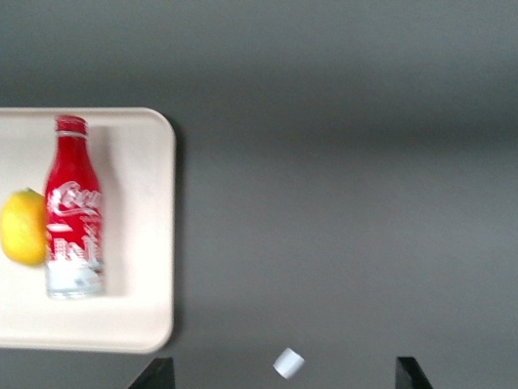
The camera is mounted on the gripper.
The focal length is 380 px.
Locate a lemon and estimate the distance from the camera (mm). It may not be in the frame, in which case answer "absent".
[23, 226], 372 millimetres
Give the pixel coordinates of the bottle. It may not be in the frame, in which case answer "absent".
[73, 210]
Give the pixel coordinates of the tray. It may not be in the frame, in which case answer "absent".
[144, 235]
